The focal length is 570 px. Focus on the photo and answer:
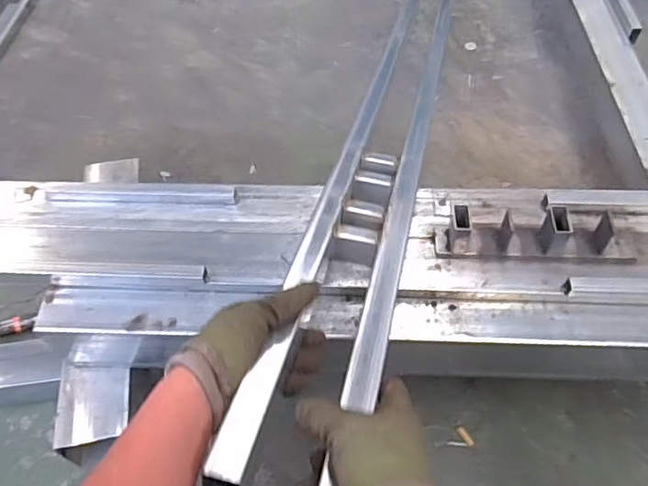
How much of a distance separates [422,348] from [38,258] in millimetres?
508

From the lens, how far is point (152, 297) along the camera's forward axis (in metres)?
0.717

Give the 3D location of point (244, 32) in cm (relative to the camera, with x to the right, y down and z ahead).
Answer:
(-19.9, -52.7, 141.6)

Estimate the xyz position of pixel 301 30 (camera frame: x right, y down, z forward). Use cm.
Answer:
(-5.6, -53.2, 141.8)

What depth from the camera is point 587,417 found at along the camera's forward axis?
88.8 cm

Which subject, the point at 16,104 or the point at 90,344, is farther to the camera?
the point at 16,104

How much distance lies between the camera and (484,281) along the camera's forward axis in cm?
69.6

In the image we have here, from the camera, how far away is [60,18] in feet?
4.856

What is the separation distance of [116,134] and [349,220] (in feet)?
2.693

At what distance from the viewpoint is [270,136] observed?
1235mm

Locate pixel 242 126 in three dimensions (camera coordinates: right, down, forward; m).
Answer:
(-0.180, -0.260, 1.258)

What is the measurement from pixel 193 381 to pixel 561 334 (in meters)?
0.464

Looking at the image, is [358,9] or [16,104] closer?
[16,104]

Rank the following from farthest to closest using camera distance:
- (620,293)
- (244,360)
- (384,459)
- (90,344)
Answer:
(90,344) > (620,293) > (244,360) > (384,459)

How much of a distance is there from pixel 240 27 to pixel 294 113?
0.331 metres

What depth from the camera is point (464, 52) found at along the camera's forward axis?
1340mm

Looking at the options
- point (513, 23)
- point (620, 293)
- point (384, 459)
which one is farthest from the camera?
point (513, 23)

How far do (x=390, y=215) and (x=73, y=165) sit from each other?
0.834 metres

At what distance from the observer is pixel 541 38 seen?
1364mm

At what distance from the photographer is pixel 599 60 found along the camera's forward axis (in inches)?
42.84

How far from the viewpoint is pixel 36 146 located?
48.59 inches

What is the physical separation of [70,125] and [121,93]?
14.3 centimetres
